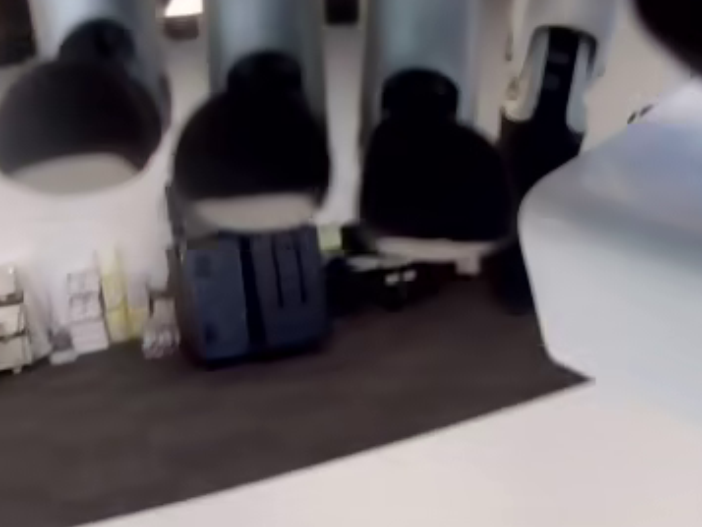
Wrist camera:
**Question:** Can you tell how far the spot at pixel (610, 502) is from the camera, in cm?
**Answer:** ~38.9 cm

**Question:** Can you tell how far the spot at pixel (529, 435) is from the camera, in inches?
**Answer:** ~20.3 in

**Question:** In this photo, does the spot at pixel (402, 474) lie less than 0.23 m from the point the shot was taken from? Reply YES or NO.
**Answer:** NO

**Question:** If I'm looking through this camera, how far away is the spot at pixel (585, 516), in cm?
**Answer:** ~37.7 cm

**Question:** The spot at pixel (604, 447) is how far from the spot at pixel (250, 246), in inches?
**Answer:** ~165.8 in

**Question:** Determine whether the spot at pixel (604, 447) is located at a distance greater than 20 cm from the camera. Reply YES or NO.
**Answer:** YES

